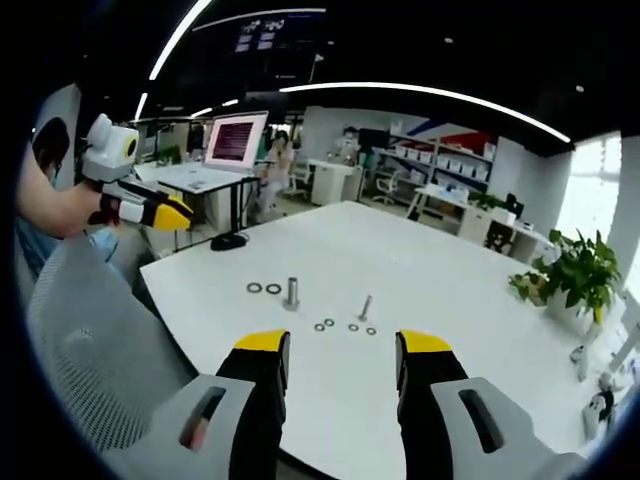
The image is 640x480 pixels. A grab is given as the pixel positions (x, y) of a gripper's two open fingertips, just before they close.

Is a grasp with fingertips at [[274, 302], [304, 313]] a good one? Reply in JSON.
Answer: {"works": false, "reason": "misses"}

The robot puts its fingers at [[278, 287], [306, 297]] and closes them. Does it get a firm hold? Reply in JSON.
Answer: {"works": true}

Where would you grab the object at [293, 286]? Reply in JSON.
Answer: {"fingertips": [[282, 291], [302, 293]]}

